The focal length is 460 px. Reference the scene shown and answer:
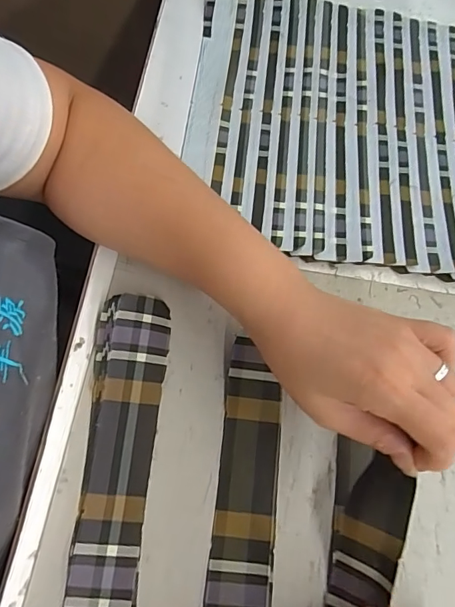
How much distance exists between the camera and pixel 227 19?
39.5 cm

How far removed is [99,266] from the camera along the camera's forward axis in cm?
32.4

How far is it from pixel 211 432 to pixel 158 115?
9.94 inches

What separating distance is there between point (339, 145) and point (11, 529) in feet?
1.144

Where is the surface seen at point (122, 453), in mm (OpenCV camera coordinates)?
(-64, 90, 293)

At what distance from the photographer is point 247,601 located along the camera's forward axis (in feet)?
0.902

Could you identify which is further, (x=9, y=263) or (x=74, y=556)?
(x=74, y=556)

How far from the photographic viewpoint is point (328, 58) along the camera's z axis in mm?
386

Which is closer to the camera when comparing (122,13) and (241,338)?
(241,338)

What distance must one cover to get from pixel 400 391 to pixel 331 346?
38 mm

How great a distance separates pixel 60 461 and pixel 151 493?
5.9 centimetres

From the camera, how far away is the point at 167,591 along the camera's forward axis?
0.904 ft

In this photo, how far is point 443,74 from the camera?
390mm

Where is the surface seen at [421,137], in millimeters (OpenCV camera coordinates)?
(164, -141, 372)

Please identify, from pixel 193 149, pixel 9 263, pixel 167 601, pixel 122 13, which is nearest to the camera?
pixel 9 263

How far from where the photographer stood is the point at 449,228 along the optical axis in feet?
1.140

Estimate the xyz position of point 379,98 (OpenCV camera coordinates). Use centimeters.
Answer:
(13.1, -17.8, 37.8)

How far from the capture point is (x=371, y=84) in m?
0.383

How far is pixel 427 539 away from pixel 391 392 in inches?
5.25

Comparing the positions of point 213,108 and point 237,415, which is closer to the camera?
point 237,415

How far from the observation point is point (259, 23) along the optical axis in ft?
1.299

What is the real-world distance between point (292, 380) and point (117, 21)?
0.533 metres

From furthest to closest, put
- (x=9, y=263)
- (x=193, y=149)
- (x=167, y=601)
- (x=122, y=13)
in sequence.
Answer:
(x=122, y=13) > (x=193, y=149) > (x=167, y=601) > (x=9, y=263)
